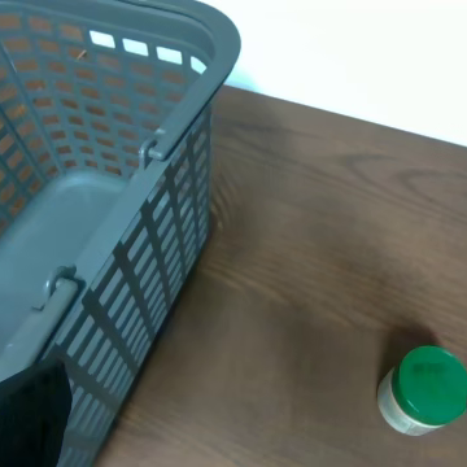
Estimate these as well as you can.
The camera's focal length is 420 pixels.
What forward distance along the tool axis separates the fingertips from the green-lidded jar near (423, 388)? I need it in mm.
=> 204 millimeters
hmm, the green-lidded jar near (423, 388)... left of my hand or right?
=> Right
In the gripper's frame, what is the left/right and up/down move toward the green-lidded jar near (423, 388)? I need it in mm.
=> 140 millimeters right / 216 millimeters down
